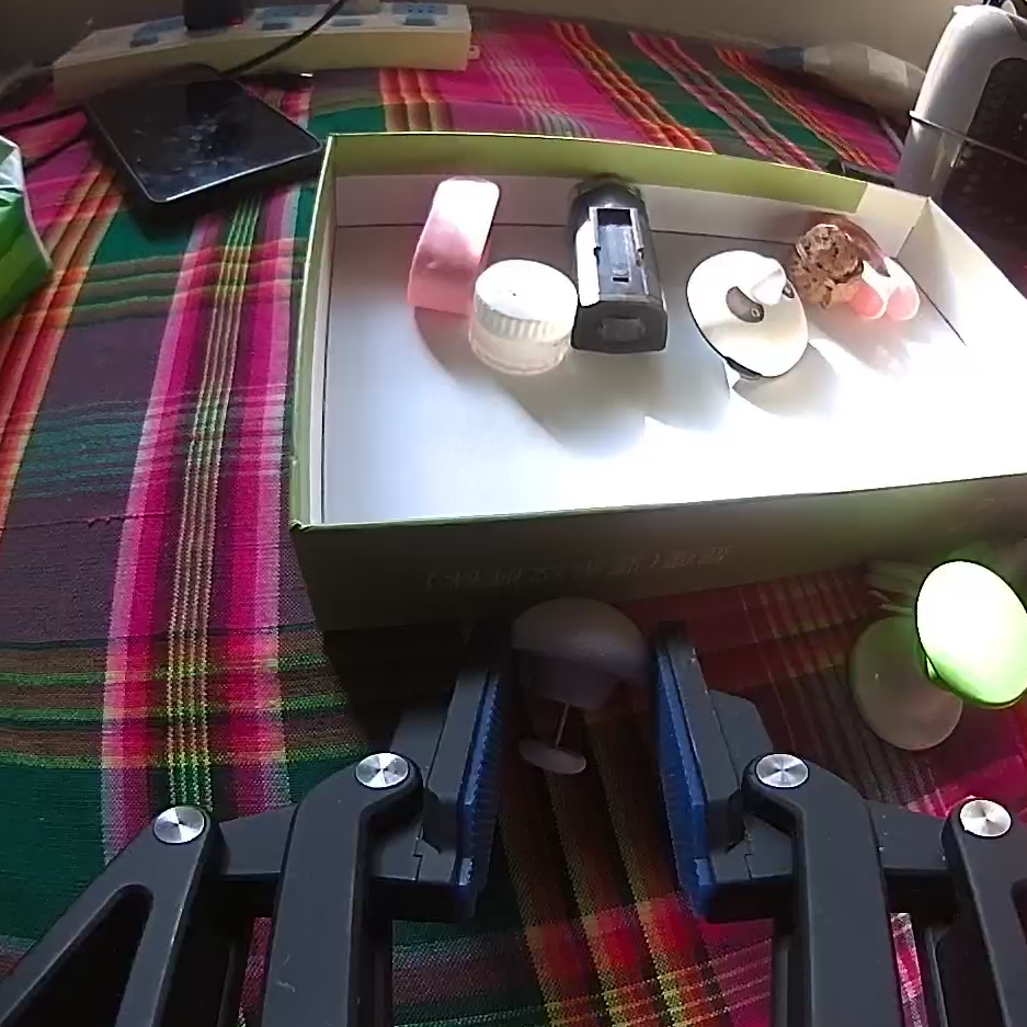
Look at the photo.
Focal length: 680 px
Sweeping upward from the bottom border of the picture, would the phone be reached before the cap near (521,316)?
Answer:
no
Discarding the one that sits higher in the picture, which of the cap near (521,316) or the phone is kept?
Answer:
the cap
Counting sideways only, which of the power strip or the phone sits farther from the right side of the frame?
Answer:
the phone
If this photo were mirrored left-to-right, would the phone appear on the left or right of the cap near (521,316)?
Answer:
right
